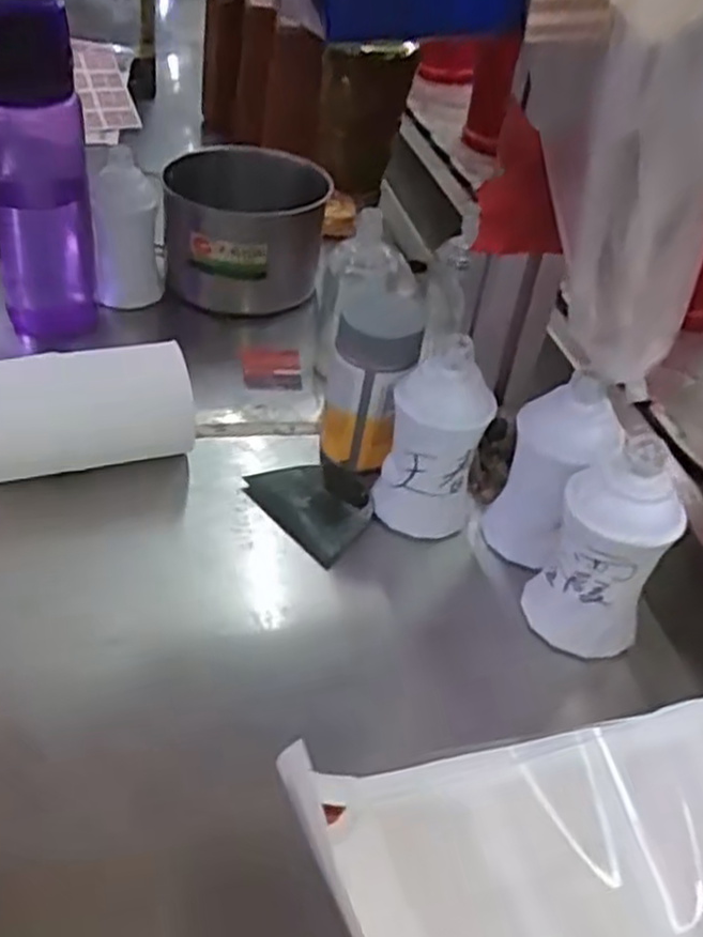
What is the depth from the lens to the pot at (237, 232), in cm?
71.1
